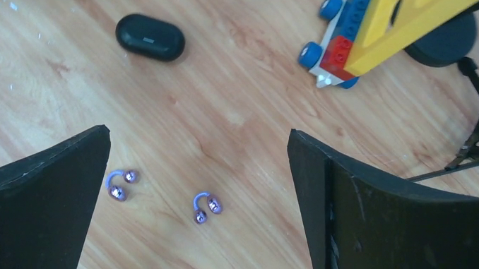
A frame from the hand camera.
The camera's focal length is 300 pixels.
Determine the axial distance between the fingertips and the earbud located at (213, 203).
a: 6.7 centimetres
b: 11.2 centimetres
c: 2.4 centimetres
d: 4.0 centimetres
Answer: c
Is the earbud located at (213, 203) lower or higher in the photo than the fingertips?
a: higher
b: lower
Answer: b
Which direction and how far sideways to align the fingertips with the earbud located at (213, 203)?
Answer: Right 1.0 centimetres.
